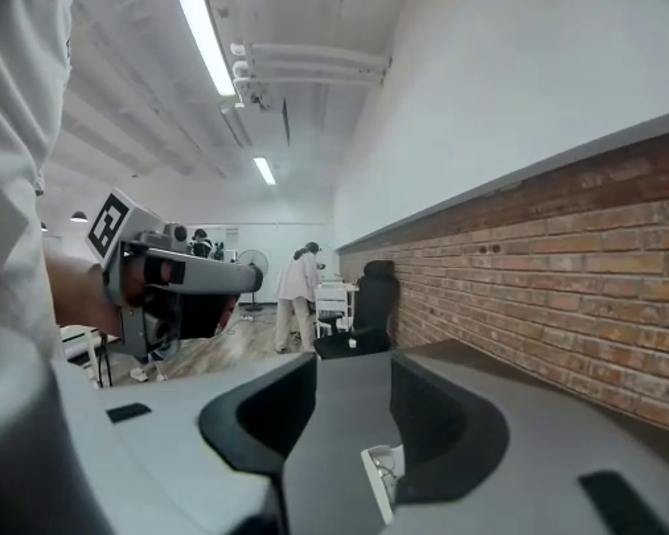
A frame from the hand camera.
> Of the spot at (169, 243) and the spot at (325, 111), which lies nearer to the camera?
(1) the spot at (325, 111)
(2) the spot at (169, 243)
(2) the spot at (169, 243)
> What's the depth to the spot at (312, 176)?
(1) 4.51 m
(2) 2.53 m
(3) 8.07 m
(1) 4.51 m
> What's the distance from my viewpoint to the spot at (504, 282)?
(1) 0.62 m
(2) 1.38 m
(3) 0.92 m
(1) 0.62 m
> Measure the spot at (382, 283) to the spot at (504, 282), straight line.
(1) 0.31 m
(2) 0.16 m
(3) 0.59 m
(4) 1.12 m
(4) 1.12 m
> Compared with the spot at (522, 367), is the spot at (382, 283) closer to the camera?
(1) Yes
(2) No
(2) No
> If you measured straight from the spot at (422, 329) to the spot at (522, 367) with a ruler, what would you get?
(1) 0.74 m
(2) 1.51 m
(1) 0.74 m
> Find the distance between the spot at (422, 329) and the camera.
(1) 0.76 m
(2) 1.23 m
(2) 1.23 m
